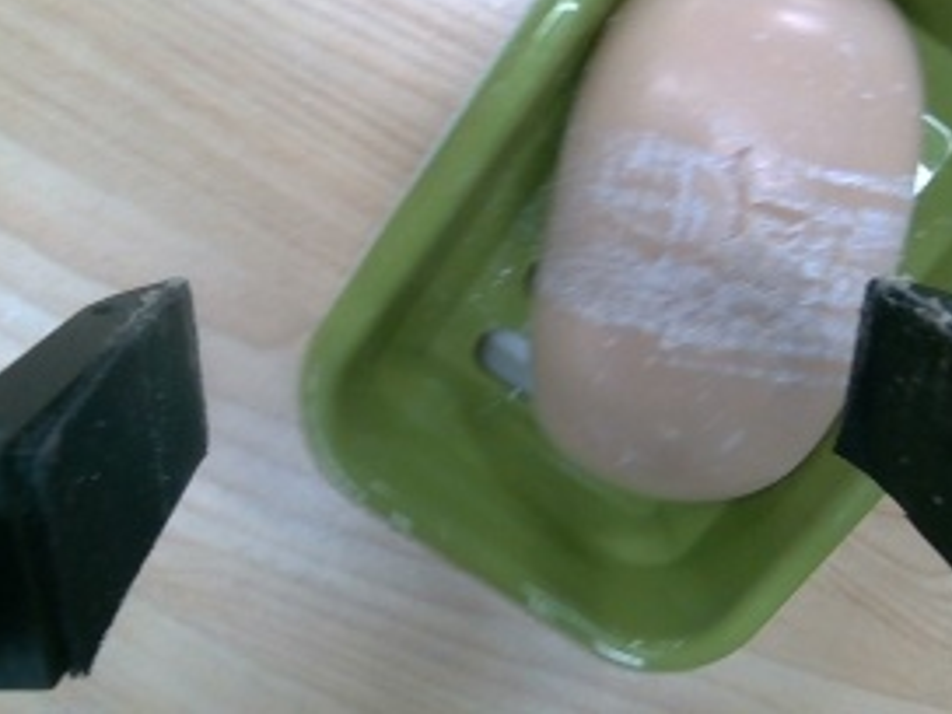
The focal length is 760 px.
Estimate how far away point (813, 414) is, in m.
0.117
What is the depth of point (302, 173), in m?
0.153
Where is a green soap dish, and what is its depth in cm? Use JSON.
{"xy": [659, 579], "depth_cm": 13.8}
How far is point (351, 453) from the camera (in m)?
0.124
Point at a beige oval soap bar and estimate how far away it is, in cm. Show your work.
Location: (733, 201)
Opposite edges: (558, 190), (893, 264)
Apparent size = √((893 - 558)² + (264 - 190)²) = 343 px
Physical size ≈ 5.0 cm
Depth = focal length × physical size / apparent size = 760 × 5.0 / 343 = 11.1 cm
